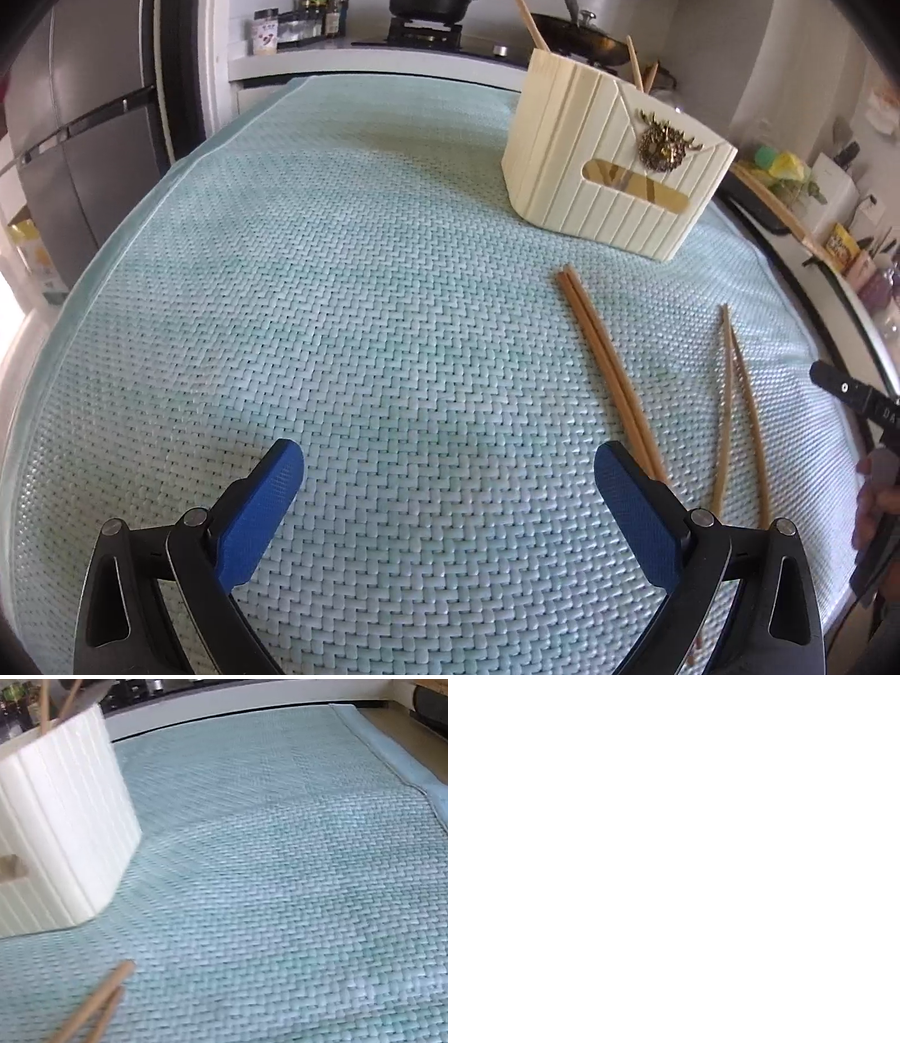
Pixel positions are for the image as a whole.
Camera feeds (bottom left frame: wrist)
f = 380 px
Operator: Estimate depth: the cream ribbed utensil holder at (33,846). Give it in cm. Answer in JSON.
Robot: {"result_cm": 21.2}
Operator: Between the spot at (175,911) and the spot at (411,910), what's closest to the camera? Answer in JSON.
Robot: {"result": "spot at (411,910)"}
Operator: Is the spot at (86,699) more than 40 cm from where the picture was taken? Answer in JSON.
Robot: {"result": false}
Operator: What depth does the camera see the spot at (332,712) at? Give it in cm. Answer in JSON.
Robot: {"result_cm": 59.5}
